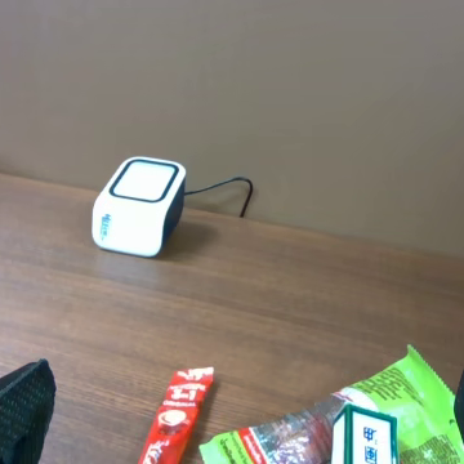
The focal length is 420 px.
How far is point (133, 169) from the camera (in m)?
0.542
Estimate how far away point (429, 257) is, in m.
0.593
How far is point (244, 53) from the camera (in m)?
0.551
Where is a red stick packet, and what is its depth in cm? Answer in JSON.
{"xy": [191, 382], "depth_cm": 32.9}
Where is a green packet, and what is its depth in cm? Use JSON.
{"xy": [406, 392], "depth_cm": 28.9}
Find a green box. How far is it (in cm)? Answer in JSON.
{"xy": [364, 427], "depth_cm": 23.9}
